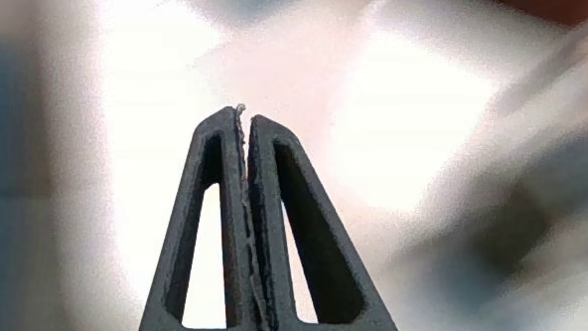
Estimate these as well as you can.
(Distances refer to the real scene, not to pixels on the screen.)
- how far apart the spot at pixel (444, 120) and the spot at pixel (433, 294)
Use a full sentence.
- The distance from the spot at pixel (444, 120) to the spot at pixel (433, 294) is 16.3 cm.
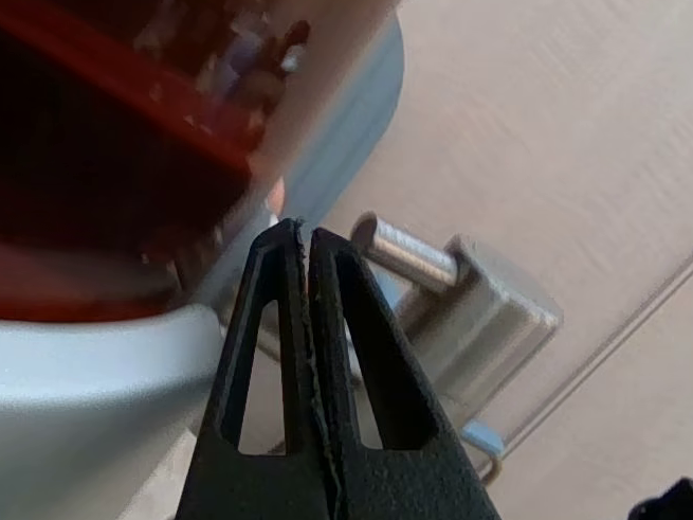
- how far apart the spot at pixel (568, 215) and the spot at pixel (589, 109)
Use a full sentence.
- The distance from the spot at pixel (568, 215) to the spot at pixel (589, 109) is 12.8 cm.
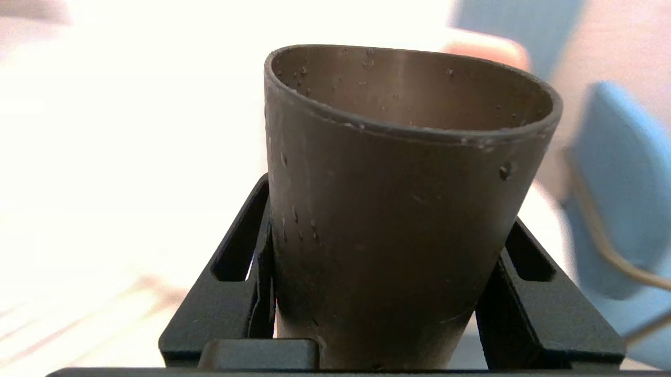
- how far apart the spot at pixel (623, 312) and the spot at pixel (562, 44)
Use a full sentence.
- The distance from the spot at pixel (623, 312) to the spot at pixel (562, 44) is 72.8 cm.
